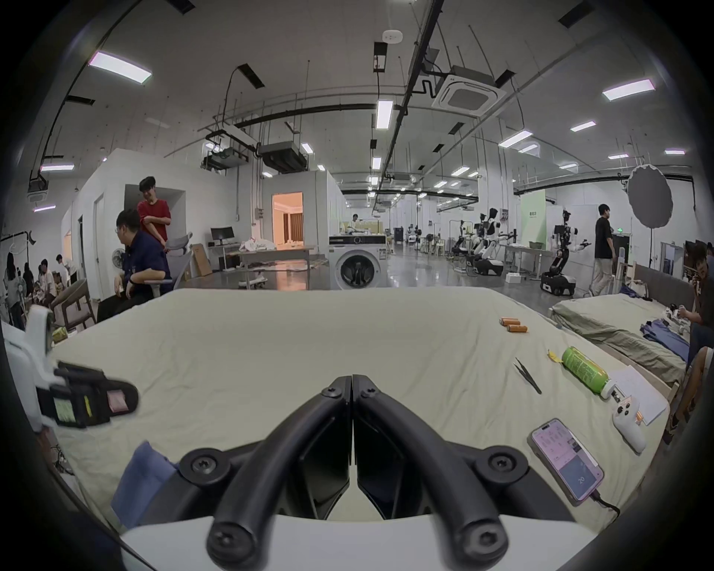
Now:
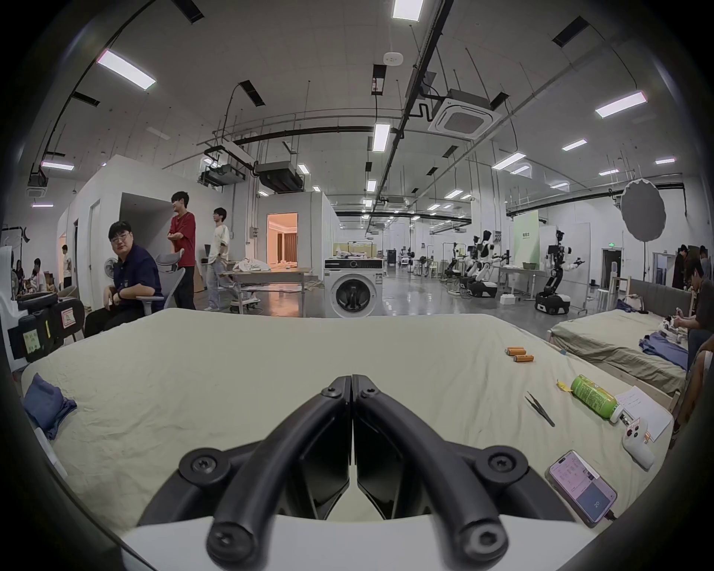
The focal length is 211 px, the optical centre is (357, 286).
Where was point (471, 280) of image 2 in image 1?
[477, 257]
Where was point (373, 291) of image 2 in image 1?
[377, 266]
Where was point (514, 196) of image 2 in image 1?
[522, 175]
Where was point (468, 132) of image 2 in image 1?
[473, 109]
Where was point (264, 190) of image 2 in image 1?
[268, 170]
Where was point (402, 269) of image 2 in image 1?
[409, 247]
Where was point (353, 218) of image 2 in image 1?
[359, 196]
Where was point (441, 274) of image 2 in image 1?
[448, 252]
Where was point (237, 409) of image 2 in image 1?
[240, 368]
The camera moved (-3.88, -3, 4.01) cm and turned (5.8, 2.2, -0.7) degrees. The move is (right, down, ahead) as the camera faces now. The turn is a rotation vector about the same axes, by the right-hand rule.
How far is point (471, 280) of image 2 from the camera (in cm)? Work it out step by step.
Same point in image 1: (477, 257)
Lens distortion: too large to triangulate
Estimated depth ~ 463.5 cm
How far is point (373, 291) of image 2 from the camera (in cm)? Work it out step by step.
Same point in image 1: (377, 266)
Lens distortion: small
Corrected for the turn = (377, 266) rotated by (-5.8, -2.2, 0.7) degrees = (369, 288)
Disparity in x = 369 - 373 = -4 px, too small to triangulate
Estimated depth ~ 211.5 cm
